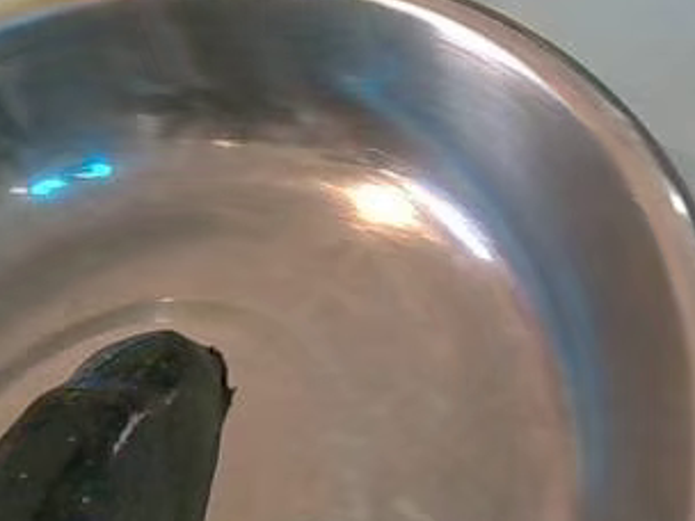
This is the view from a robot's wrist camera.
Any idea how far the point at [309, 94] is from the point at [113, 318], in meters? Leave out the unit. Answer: 0.048
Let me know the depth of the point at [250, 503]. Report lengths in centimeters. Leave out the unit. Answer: 12.2
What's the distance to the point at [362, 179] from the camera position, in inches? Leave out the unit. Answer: 5.9
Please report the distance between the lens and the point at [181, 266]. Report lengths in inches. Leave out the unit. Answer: 6.1
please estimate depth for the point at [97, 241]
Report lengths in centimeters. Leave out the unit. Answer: 16.2
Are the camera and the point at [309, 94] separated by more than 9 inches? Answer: Nope.
